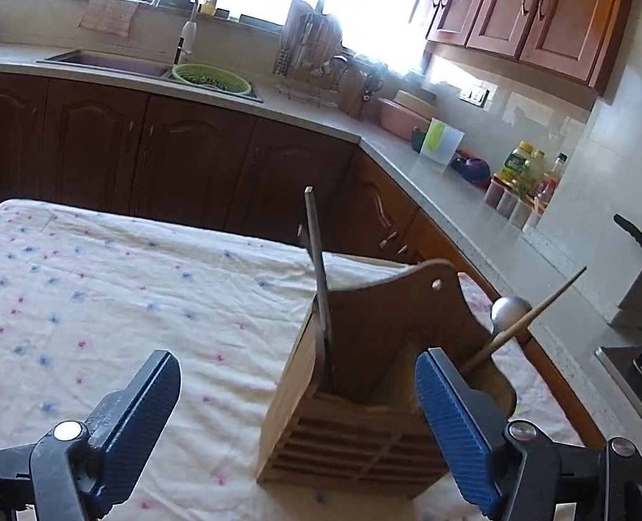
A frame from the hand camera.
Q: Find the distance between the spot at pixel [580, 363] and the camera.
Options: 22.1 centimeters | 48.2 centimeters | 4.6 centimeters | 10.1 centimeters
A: 48.2 centimeters
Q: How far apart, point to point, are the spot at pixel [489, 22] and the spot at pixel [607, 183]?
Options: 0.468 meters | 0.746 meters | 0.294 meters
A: 0.746 meters
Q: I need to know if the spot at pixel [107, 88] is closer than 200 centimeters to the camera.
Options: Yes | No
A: Yes
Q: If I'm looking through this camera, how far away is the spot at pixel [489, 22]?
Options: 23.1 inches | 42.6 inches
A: 42.6 inches
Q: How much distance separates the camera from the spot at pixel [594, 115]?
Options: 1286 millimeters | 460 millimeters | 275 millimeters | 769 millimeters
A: 769 millimeters
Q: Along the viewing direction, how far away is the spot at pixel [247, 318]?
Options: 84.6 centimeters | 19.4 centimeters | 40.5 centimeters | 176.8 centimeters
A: 40.5 centimeters
